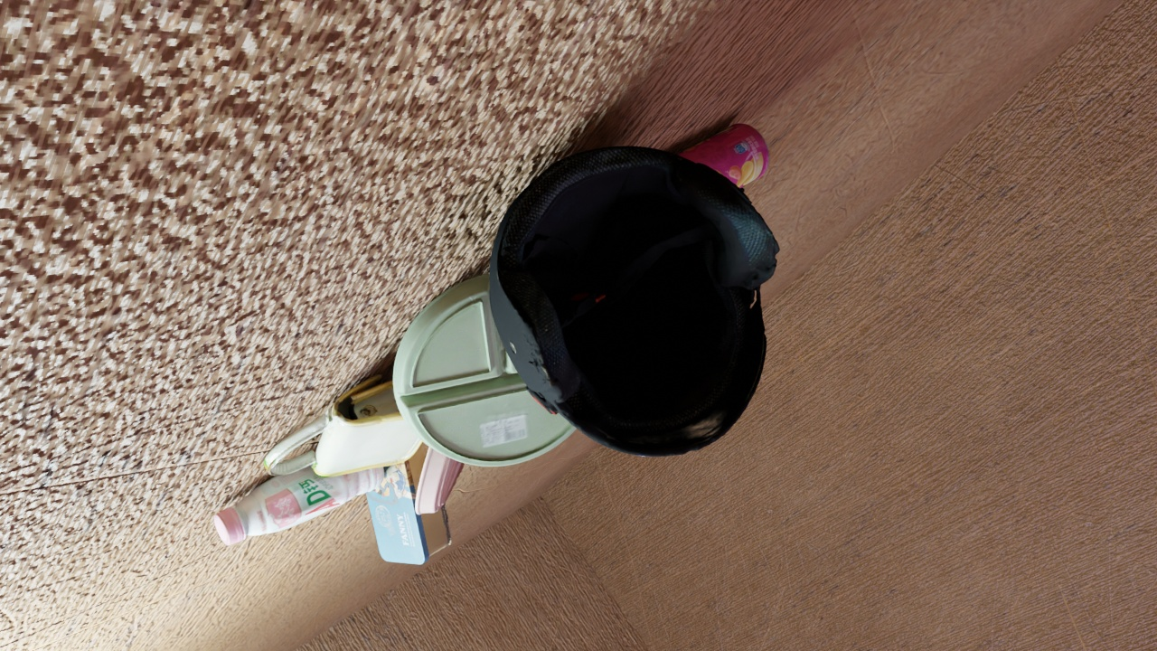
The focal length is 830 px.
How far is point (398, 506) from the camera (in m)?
1.07
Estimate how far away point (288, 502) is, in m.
0.96
